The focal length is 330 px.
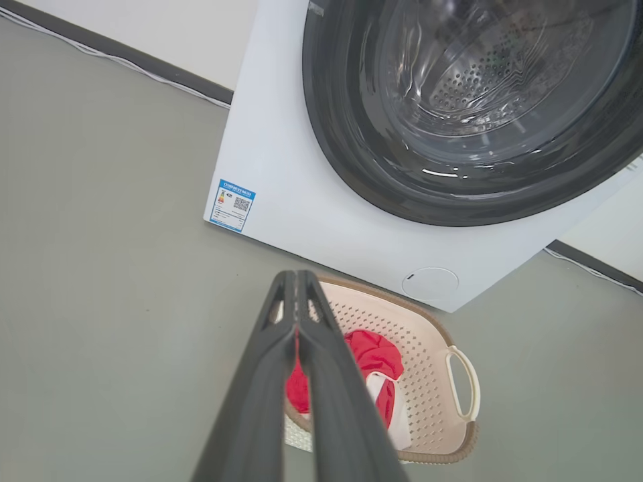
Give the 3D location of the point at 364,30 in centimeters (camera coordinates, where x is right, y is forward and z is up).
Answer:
(5.1, 39.8, 25.9)

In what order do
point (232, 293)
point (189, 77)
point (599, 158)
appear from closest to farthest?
1. point (599, 158)
2. point (232, 293)
3. point (189, 77)

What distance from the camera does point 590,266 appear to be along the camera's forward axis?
4.095 feet

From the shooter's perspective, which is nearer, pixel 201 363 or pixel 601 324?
pixel 201 363

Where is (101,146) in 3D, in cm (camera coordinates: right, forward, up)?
(-49.7, 69.8, 21.4)

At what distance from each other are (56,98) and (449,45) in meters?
0.875

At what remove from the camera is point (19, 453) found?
34.0cm

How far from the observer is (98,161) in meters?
0.665

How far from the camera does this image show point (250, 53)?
41.6cm

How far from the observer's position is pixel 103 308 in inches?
19.11

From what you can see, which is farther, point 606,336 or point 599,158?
point 606,336

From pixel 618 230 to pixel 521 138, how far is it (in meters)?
0.929

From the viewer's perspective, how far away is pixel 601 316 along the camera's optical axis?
108.5 centimetres

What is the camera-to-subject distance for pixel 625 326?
3.634ft

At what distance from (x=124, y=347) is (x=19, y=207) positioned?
0.330m

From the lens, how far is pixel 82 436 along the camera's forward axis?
0.378m

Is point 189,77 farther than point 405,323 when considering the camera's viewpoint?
Yes

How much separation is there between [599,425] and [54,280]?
113.3 cm

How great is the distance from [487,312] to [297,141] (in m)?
0.667

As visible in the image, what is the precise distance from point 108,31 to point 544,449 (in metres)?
1.483

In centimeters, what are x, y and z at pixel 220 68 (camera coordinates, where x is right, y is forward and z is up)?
(-30.1, 93.9, 51.2)

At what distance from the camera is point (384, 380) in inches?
19.44

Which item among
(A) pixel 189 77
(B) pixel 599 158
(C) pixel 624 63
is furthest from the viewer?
(A) pixel 189 77
